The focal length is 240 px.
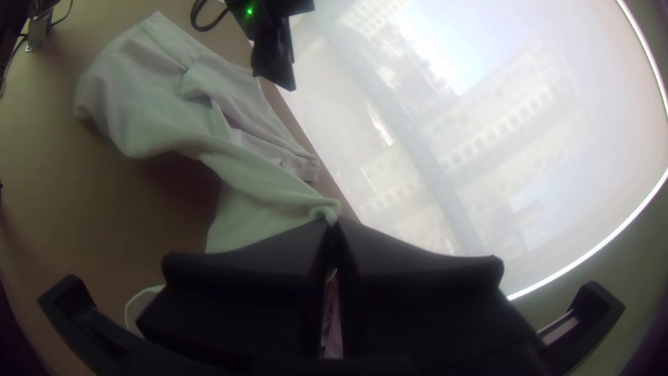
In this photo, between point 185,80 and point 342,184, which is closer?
point 185,80

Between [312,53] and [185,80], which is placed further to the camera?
[312,53]

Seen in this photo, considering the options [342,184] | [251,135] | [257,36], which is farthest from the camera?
[342,184]

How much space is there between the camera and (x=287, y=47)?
0.28m

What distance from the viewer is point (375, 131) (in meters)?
0.77

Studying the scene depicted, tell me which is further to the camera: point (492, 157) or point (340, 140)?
point (340, 140)

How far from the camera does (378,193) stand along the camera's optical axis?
794 millimetres

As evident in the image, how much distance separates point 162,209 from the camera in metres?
0.28

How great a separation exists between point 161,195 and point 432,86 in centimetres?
70.8

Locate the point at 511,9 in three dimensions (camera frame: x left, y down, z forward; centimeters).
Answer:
(-52.5, -44.6, 45.4)

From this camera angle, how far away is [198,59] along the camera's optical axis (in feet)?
1.55

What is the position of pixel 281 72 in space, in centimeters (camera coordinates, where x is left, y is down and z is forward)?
(6.9, -11.3, 29.3)

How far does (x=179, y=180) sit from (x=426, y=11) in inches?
30.51

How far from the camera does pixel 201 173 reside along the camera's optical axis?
356 millimetres

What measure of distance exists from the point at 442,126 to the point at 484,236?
1.241ft

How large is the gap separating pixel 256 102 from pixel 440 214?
2.068 ft

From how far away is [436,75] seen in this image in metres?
0.63

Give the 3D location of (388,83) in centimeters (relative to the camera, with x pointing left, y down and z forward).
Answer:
(-16.9, -23.8, 71.4)

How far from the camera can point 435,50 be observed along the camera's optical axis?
0.61 m

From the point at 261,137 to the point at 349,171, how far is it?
1.312 feet

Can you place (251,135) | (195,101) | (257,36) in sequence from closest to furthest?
(257,36)
(195,101)
(251,135)

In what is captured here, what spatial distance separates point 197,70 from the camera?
0.45 meters

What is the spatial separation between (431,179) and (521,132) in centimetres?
32.1
